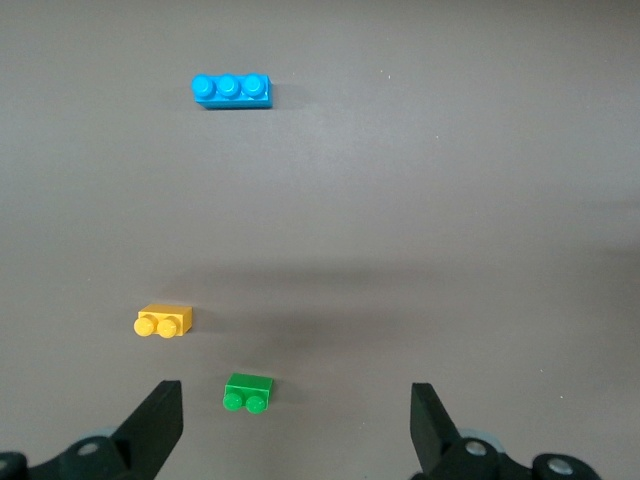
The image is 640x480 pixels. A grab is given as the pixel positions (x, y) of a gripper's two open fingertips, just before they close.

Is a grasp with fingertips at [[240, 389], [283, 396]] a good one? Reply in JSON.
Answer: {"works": false, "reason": "finger_hits_object"}

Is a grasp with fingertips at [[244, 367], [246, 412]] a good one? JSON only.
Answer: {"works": true}

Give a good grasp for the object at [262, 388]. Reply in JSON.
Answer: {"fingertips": [[246, 412], [253, 368]]}

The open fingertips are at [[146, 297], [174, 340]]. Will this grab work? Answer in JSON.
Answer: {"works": true}

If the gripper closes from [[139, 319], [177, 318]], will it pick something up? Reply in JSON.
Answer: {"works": false, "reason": "finger_hits_object"}

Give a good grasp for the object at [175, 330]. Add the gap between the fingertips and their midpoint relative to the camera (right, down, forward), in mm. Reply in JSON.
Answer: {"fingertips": [[153, 297], [176, 340]], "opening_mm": 69, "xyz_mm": [-224, 107, 549]}

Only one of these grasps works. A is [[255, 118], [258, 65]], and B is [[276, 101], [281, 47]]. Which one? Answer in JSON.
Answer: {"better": "A", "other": "slips"}

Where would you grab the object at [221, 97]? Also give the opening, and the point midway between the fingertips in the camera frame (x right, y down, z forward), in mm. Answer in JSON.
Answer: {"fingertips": [[234, 71], [235, 113]], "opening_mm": 53, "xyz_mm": [-115, -199, 506]}

